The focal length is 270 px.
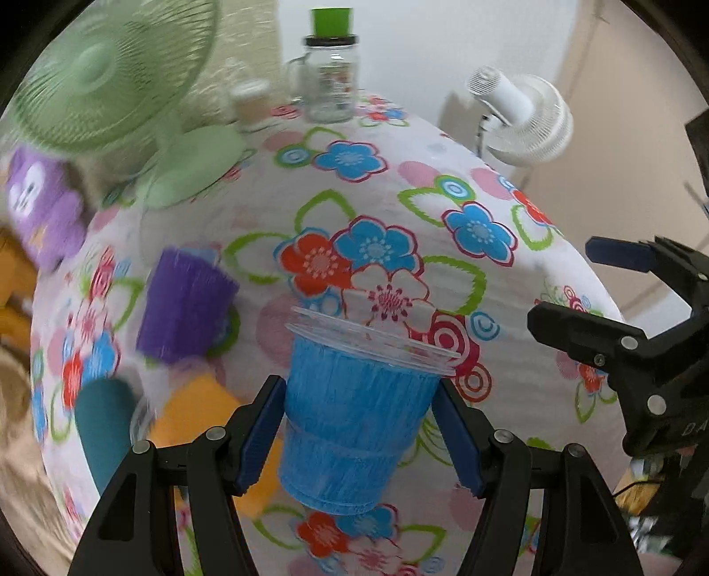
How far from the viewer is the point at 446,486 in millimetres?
154

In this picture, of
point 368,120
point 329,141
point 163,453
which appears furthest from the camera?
point 368,120

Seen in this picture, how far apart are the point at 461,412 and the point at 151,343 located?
6.89 inches

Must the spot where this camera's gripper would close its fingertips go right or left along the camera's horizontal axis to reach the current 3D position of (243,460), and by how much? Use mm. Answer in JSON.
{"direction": "left", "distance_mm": 32}

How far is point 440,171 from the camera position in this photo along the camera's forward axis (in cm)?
29.1

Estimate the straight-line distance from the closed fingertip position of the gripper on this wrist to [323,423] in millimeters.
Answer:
43

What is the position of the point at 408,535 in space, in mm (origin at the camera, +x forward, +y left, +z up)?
(137, -36, -157)

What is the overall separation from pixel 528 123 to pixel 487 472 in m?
0.730

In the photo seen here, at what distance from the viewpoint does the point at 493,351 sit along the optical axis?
19.7 cm

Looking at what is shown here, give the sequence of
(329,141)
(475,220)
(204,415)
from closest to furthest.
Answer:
(204,415) → (475,220) → (329,141)

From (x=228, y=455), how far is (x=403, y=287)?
181mm

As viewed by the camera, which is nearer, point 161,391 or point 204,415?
point 204,415

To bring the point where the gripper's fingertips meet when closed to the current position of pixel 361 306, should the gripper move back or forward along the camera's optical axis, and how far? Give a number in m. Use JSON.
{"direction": "forward", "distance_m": 0.079}

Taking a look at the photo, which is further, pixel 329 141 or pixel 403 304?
pixel 329 141

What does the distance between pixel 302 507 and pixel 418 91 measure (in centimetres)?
77.1

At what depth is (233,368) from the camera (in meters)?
0.184

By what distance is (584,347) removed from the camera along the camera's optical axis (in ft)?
0.239

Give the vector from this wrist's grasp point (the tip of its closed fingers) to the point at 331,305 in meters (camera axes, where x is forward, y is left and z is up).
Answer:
(0.079, 0.019, 0.037)

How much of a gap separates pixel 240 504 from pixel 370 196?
0.916 ft

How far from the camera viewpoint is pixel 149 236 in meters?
0.239

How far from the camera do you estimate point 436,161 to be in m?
0.300

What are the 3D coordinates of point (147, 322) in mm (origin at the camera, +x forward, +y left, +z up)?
(140, 136, -9)

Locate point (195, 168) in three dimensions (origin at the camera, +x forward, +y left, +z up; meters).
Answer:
(0.263, 0.202, 0.175)

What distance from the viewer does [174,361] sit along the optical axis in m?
0.143

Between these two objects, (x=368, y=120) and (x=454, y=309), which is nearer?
(x=454, y=309)

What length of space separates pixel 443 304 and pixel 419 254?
5.1 cm

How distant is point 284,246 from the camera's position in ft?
0.760
